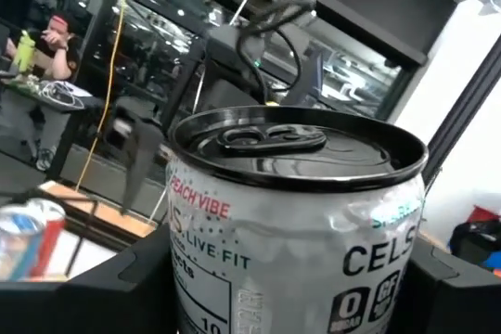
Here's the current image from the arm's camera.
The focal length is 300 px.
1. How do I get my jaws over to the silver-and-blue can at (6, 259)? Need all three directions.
259 millimeters to the left / 144 millimeters down / 171 millimeters forward
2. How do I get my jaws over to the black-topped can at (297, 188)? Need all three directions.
0 millimeters to the right / 35 millimeters up / 50 millimeters back
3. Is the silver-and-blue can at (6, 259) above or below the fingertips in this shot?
below
